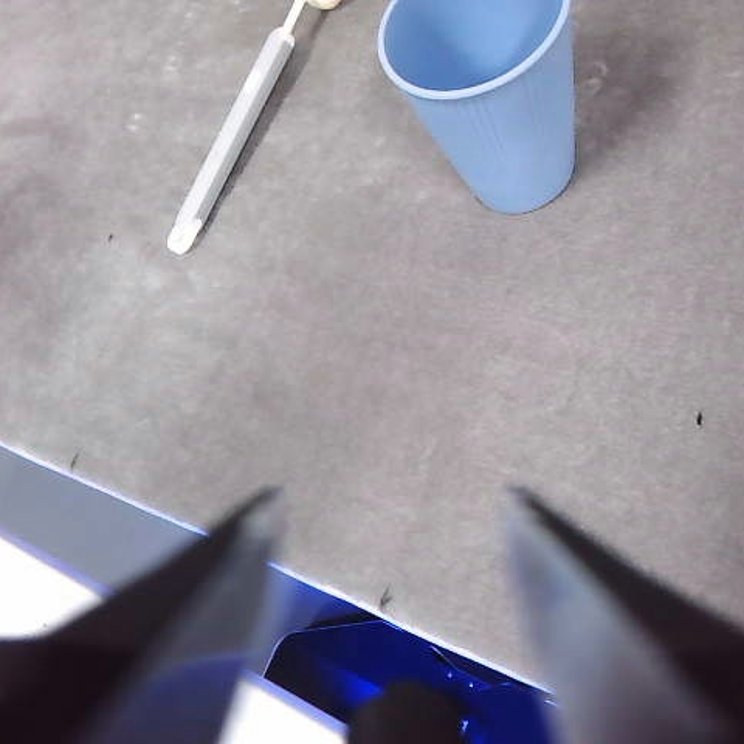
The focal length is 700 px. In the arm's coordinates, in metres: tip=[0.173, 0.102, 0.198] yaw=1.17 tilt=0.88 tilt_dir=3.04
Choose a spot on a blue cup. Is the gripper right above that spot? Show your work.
Blue cup: at (515, 78)
Spot straight below the gripper: (539, 620)
Gap right in the image: about 0.023 m (measured in the arm's xy plane; from this camera angle, the point appears left of the landing spot)
Gap up in the image: about 0.185 m
Image right, in the arm's axes = (cos(yaw), sin(yaw)) = (cos(1.17), sin(1.17)) = (0.390, 0.921)
Image up, in the arm's axes = (-sin(yaw), cos(yaw)) = (-0.921, 0.390)
Move = gap right * image right + gap up * image up = 0.023 * (0.390, 0.921) + 0.185 * (-0.921, 0.390) = (-0.161, 0.093) m
Goal = tip + move = (0.173, 0.102) + (-0.161, 0.093) = (0.012, 0.195) m
Distance to move = sqrt((-0.161)^2 + 0.093^2) = 0.186 m
Lined up (within 0.02 m)? 0.186 >= 0.02, so no
